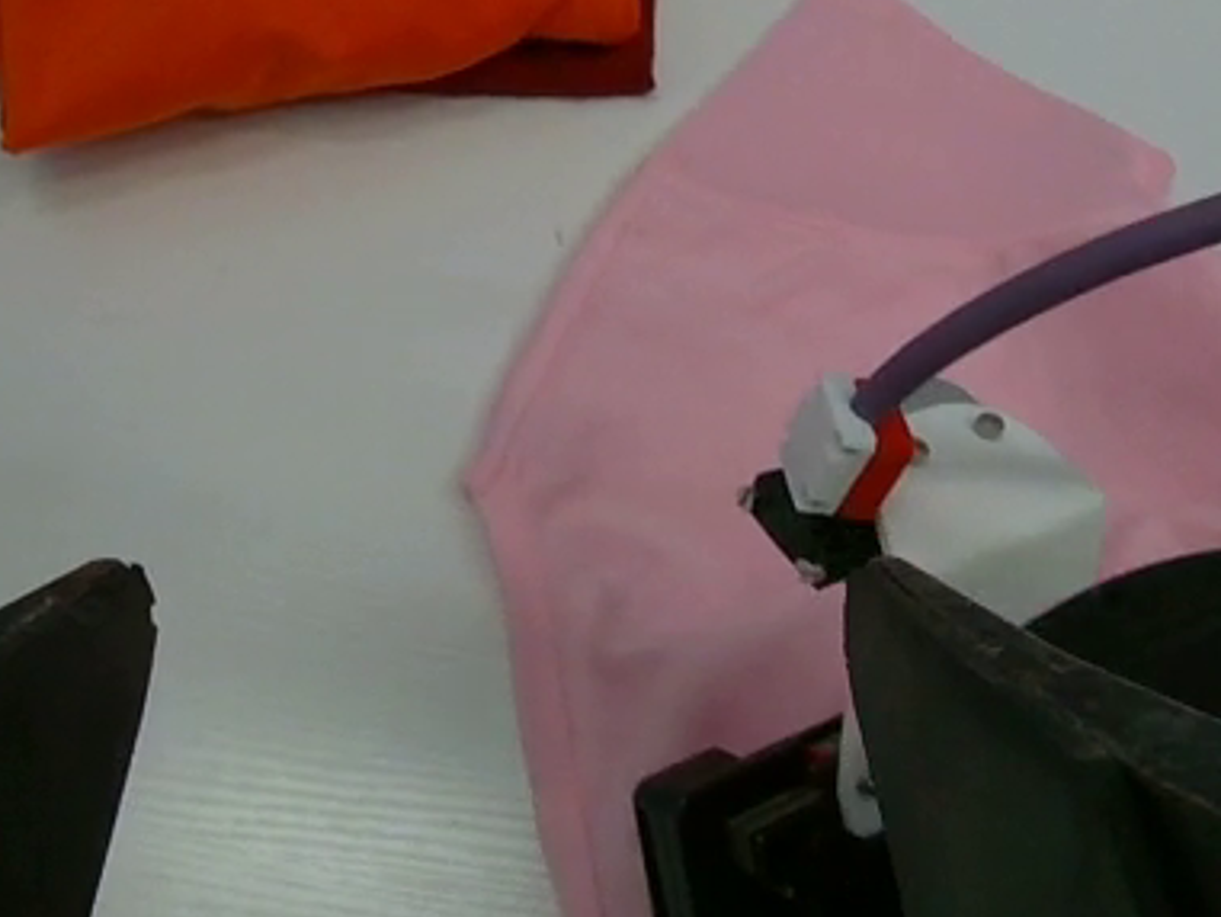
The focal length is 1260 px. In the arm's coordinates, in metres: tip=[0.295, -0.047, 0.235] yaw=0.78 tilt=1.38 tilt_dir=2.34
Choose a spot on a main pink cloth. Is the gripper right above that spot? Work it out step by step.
Main pink cloth: pixel (866, 174)
Going straight down, the gripper lands at: (482, 889)
Error right in the picture ~ 0.134 m
Error up in the picture ~ 0.245 m
Picture right, in the arm's axes = (cos(yaw), sin(yaw)) = (cos(0.78), sin(0.78)) = (0.711, 0.703)
Picture up, in the arm's axes = (-sin(yaw), cos(yaw)) = (-0.703, 0.711)
Move = error right * picture right + error up * picture up = 0.134 * (0.711, 0.703) + 0.245 * (-0.703, 0.711) = (-0.077, 0.268) m
Goal = tip + move = (0.295, -0.047) + (-0.077, 0.268) = (0.218, 0.221) m
Distance to move = sqrt((-0.077)**2 + 0.268**2) = 0.279 m
Lined up (within 0.02 m)? 0.279 >= 0.02, so no
